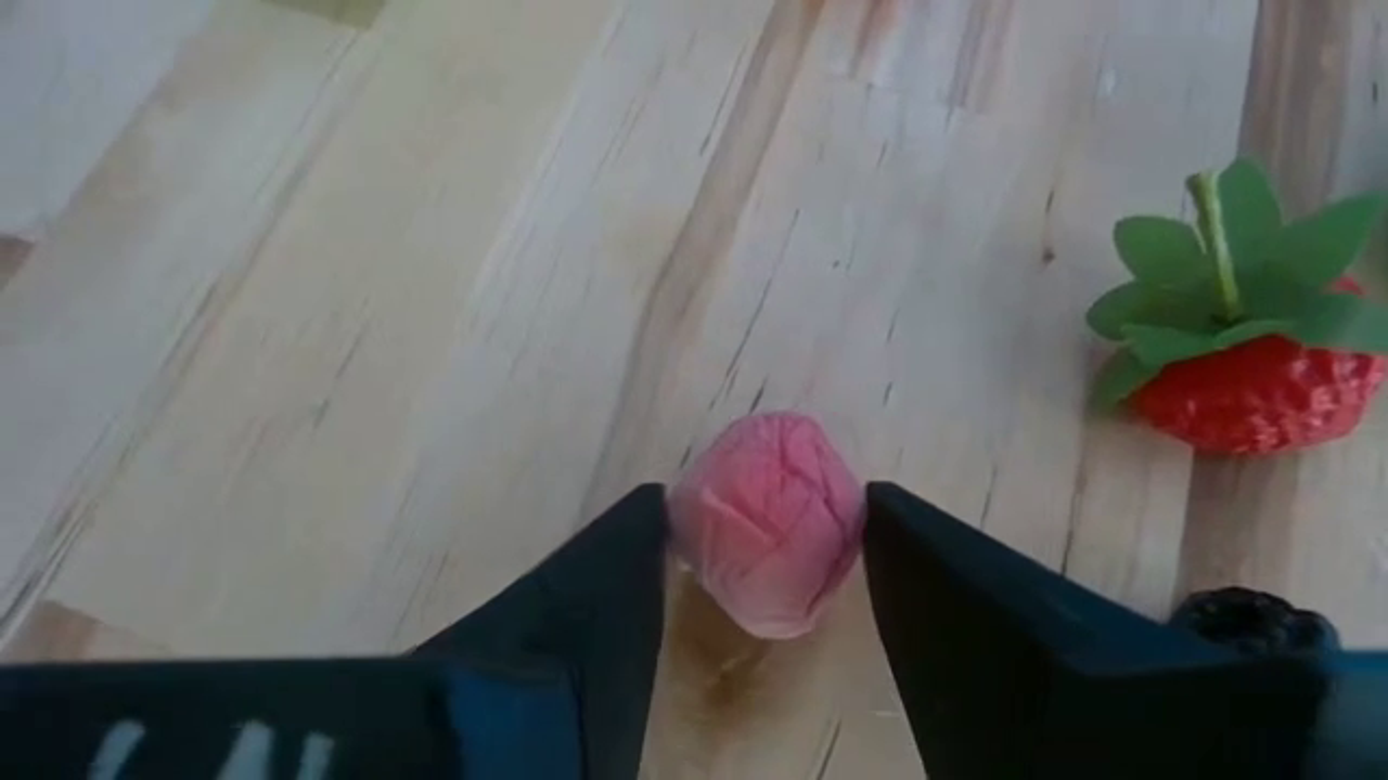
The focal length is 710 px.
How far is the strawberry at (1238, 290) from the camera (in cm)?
10.9
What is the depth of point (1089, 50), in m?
0.142
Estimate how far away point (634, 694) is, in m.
0.081
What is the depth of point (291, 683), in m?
0.035
